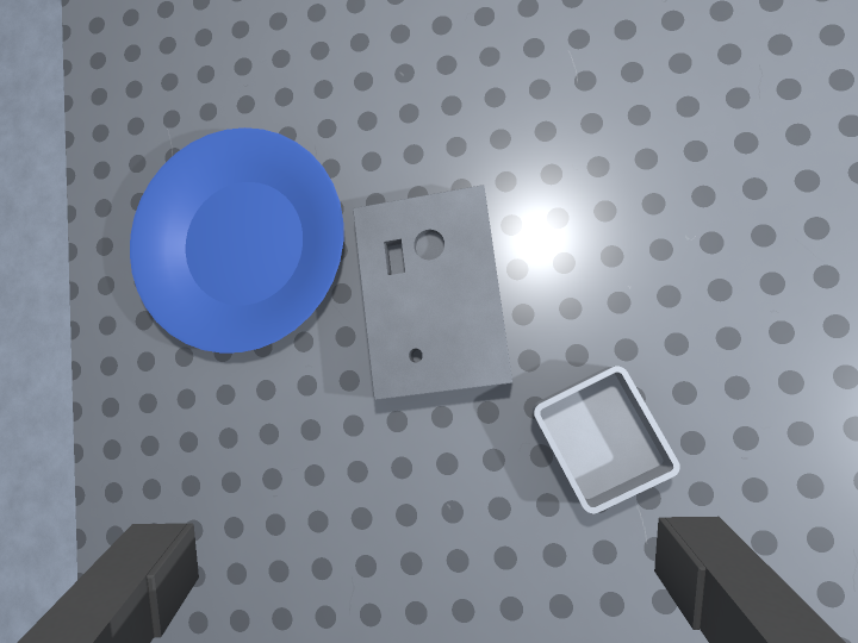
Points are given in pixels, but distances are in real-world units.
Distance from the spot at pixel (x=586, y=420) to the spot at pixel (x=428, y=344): 13.0 cm
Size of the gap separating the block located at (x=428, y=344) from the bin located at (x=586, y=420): 2.3 cm
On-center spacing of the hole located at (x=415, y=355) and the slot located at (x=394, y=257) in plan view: 7.7 cm
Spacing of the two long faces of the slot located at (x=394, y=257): 1.4 cm
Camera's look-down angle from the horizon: 79 deg
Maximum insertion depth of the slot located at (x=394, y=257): 1.5 cm
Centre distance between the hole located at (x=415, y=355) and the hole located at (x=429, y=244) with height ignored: 8.4 cm
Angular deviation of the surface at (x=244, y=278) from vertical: 90 deg
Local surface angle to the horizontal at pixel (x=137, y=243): 20 deg
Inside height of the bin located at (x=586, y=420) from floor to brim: 2.5 cm
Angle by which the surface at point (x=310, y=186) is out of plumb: 67 deg
